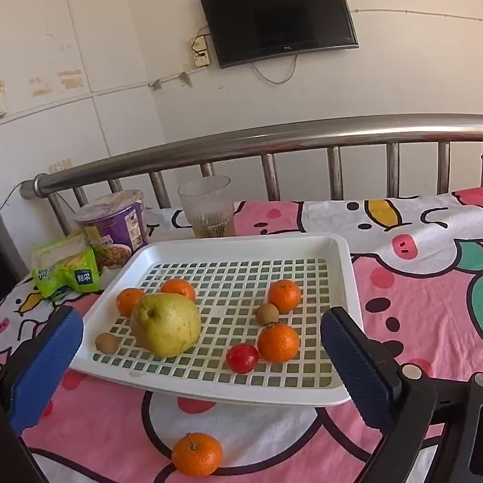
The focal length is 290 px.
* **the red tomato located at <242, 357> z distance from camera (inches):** 9.5
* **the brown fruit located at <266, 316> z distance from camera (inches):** 11.4
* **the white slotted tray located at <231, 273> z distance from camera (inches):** 15.8
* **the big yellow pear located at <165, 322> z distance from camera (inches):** 10.1
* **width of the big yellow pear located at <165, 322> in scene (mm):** 68
